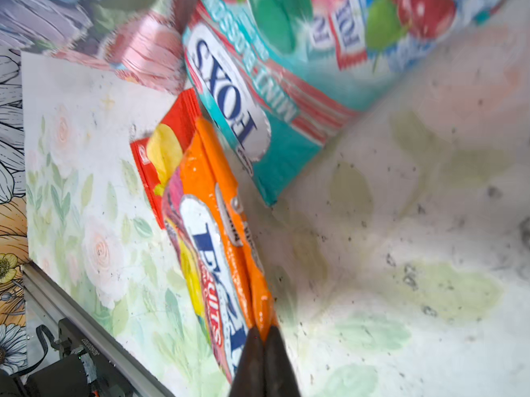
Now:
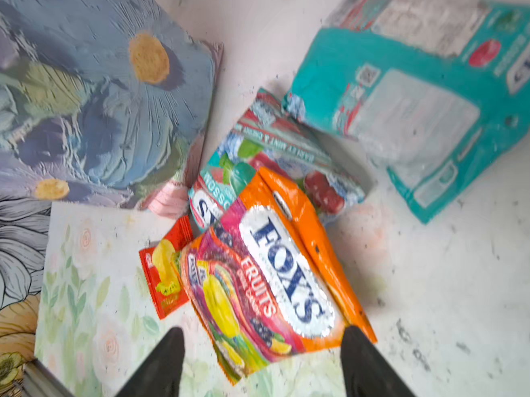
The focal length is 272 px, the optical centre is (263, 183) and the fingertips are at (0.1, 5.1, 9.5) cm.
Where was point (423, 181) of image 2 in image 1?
out of view
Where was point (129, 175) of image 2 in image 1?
out of view
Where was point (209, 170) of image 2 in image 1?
out of view
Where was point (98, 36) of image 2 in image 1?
out of view
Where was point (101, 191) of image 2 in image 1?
[29, 1]
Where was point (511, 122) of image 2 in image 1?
out of view
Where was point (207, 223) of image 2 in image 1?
[207, 79]
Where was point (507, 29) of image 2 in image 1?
out of view
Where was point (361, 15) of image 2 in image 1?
out of view
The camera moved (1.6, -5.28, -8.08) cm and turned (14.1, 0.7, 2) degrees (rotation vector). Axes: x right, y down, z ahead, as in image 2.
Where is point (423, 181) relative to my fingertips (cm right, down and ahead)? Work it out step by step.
Match in image 1: out of view, so can't triangulate
Estimated depth ~ 16.1 cm
Right of the camera = (x - centre x) * depth / focal length = (423 - 263) * 16.1 / 272 = 9.5 cm
Down from the camera = (y - centre y) * depth / focal length = (181 - 183) * 16.1 / 272 = -0.1 cm
Offset = (right, down, depth) - fingertips = (9.5, -0.1, 16.1) - (0.1, 5.1, 9.5) = (9.4, -5.2, 6.6) cm
Between the fingers? no
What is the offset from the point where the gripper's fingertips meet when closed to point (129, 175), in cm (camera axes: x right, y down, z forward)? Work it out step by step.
Match in image 1: out of view, so can't triangulate
Estimated depth ~ 24.1 cm
Right of the camera = (x - centre x) * depth / focal length = (129 - 263) * 24.1 / 272 = -11.9 cm
Down from the camera = (y - centre y) * depth / focal length = (175 - 183) * 24.1 / 272 = -0.7 cm
Offset = (right, down, depth) - fingertips = (-11.9, -0.7, 24.1) - (0.1, 5.1, 9.5) = (-12.0, -5.8, 14.6) cm
Between the fingers? no
